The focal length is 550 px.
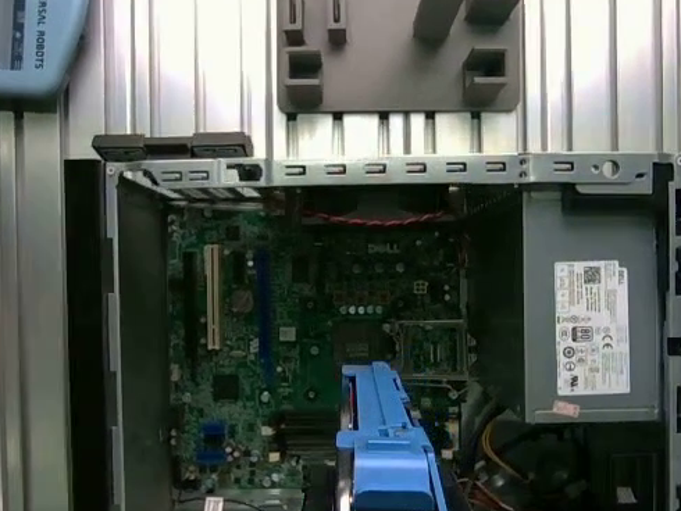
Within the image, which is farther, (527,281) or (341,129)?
(341,129)

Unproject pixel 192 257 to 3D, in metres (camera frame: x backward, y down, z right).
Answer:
(-0.454, 0.002, -0.122)

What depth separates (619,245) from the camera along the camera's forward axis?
1.037 feet

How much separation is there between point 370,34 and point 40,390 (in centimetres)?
42.4

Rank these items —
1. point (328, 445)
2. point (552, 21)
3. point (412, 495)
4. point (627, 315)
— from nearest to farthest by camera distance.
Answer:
1. point (412, 495)
2. point (627, 315)
3. point (328, 445)
4. point (552, 21)

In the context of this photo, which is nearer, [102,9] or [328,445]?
[328,445]

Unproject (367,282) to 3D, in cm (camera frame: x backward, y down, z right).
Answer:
(-45.7, 2.3, 2.3)

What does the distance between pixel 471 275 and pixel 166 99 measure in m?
0.30

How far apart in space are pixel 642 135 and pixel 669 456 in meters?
0.29

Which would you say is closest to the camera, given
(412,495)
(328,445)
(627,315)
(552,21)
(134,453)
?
(412,495)

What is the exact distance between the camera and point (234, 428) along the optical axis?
455mm

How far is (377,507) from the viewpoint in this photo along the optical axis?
113mm

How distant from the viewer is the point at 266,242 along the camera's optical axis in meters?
0.46

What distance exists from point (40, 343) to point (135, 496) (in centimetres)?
20.6

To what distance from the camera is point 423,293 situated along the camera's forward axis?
448 millimetres

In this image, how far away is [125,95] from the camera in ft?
1.59

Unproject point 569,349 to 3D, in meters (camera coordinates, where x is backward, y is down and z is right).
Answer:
(-0.315, 0.055, 0.133)

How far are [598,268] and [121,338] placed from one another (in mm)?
278

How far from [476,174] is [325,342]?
0.21 m

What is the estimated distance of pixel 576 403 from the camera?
1.030 feet

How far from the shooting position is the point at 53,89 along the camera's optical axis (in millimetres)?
455

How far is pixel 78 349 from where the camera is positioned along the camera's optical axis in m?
0.30
